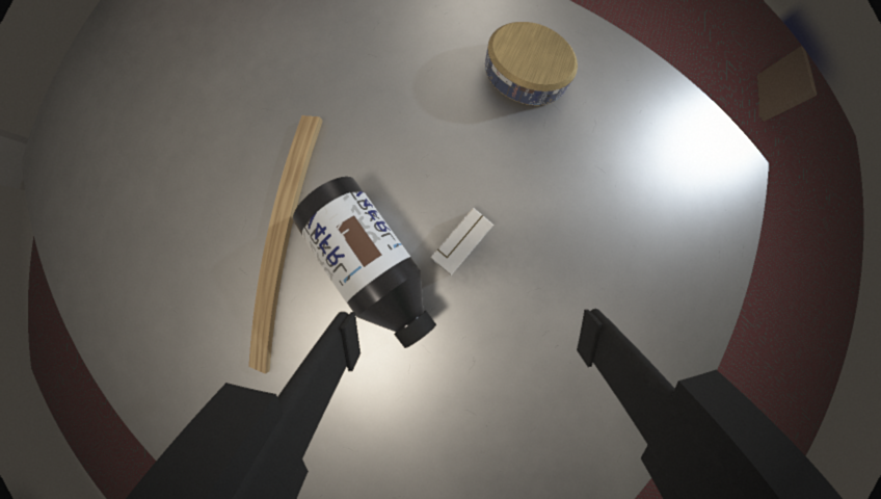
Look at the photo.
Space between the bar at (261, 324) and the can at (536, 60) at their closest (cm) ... 16
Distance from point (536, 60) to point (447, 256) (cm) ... 19
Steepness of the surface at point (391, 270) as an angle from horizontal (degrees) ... 33
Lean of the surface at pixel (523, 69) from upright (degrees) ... 90
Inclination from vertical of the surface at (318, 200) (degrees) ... 85
